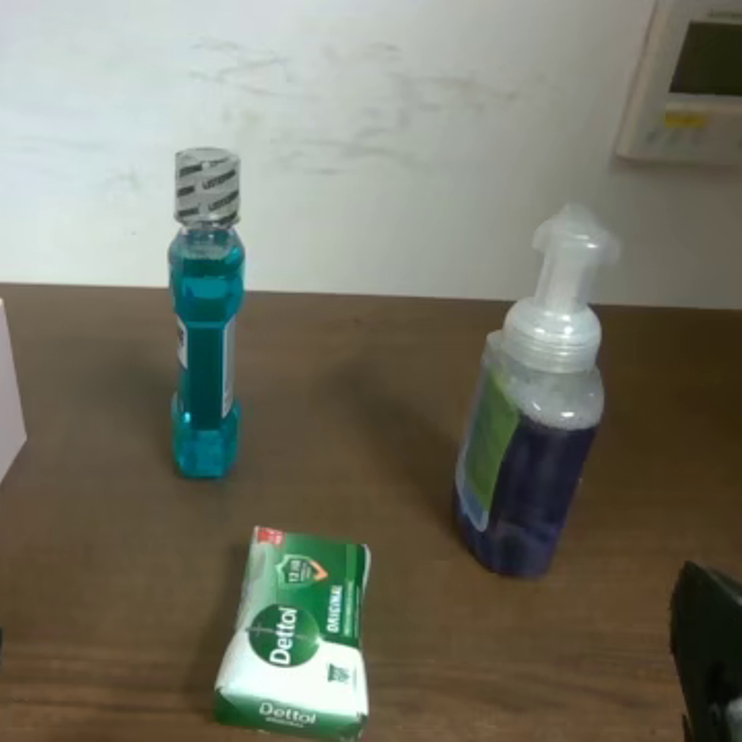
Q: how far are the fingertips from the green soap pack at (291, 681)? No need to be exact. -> ~7 inches
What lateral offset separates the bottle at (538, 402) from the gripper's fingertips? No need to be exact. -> right 4 inches
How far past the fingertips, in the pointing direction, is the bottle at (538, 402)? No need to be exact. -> ~8 inches
